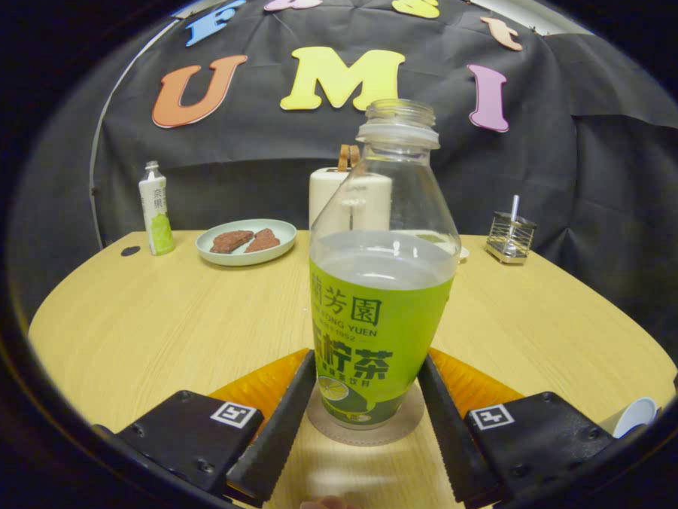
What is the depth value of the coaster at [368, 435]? 4.8 inches
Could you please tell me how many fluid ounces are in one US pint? There are 16 US fluid ounces in one US pint.
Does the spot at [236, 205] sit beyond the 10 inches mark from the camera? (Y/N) Y
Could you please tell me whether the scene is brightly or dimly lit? Brightly lit
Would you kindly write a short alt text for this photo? A gripper holds an open, green-labelled drink bottle over a round wooden table, with colourful letters on a black backdrop behind.
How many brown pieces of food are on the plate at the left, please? Two
